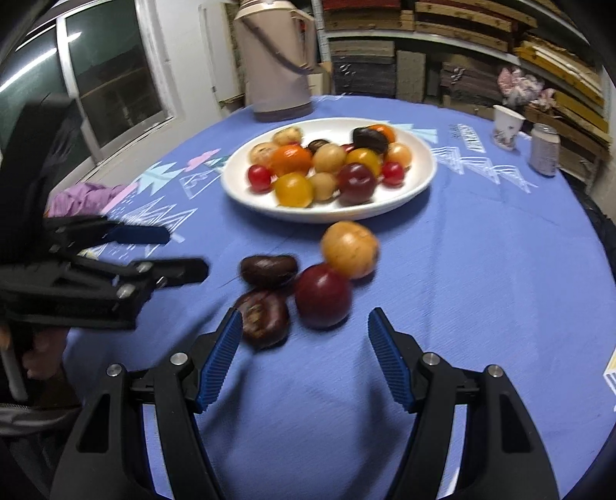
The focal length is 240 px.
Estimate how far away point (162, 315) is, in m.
0.175
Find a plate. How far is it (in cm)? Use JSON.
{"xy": [337, 130], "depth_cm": 34.6}
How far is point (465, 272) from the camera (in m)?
0.163
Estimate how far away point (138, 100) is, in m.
0.938
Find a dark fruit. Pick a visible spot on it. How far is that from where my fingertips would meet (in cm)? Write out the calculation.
Where the fingertips would meet: pixel (306, 318), depth ≈ 12.9 cm
Dark fruit: pixel (323, 294), depth ≈ 13.5 cm
Forward = object depth − fingertip depth = 13.5 − 12.9 = 0.6 cm
Right of the fingertips ≈ 1.0 cm
Down from the fingertips ≈ -1.3 cm
Distance = √(forward² + right² + down²) = √(0.6² + 1.0² + (-1.3)²) = 1.7 cm
